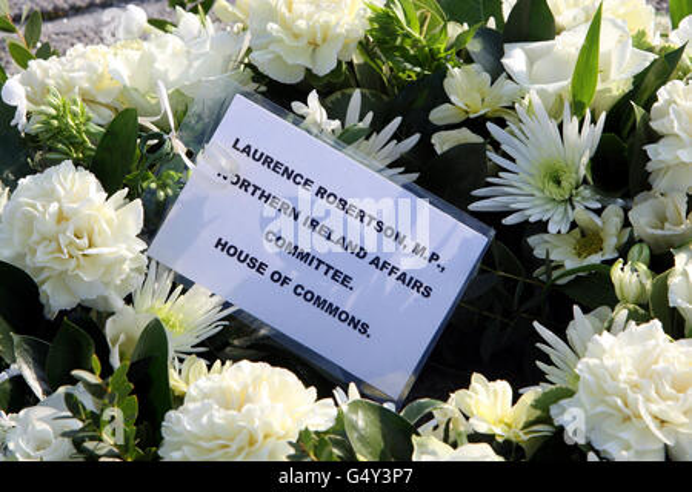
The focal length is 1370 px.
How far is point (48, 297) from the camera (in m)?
0.58
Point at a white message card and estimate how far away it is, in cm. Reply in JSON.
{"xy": [319, 248], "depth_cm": 59.2}
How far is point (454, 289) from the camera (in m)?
0.58
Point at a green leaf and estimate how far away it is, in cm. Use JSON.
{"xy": [151, 374], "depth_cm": 54.5}
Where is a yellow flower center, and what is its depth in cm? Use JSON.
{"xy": [557, 180], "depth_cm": 60.5}
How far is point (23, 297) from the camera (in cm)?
58.6
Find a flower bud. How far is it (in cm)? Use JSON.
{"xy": [632, 282], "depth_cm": 55.5}
